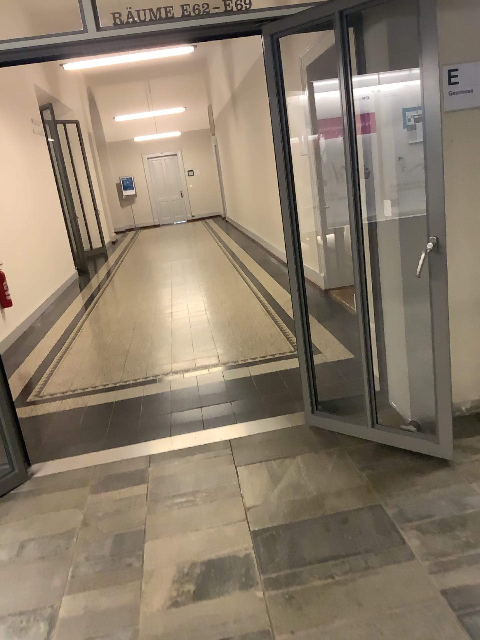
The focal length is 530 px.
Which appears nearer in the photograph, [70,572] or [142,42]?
[70,572]

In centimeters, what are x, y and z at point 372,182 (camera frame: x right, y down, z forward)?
(68, -66, 270)

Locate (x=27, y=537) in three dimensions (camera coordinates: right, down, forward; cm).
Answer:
(-96, 102, 242)

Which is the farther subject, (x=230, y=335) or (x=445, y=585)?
(x=230, y=335)

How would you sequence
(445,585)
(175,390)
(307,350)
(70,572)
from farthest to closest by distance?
(175,390), (307,350), (70,572), (445,585)

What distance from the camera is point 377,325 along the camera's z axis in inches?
121

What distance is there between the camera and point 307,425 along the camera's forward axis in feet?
9.96

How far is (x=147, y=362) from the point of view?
4.45m

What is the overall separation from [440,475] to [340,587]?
814 mm

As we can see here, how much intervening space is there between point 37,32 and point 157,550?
243 centimetres

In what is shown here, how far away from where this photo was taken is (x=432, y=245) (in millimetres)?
2275

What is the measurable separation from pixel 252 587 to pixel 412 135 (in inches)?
83.2

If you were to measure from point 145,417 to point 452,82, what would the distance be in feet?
8.49

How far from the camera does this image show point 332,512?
2293 mm

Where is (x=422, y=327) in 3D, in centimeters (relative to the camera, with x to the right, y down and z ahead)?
(92, 7, 268)

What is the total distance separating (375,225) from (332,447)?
1.18 metres

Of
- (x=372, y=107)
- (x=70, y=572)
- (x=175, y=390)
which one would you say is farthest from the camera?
(x=175, y=390)

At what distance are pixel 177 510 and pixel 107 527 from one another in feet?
1.05

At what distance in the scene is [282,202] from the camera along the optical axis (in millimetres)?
2797

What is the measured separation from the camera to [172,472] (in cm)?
277

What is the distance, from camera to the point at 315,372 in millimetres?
3695

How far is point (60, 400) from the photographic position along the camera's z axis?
3912 mm

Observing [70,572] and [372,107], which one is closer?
[70,572]
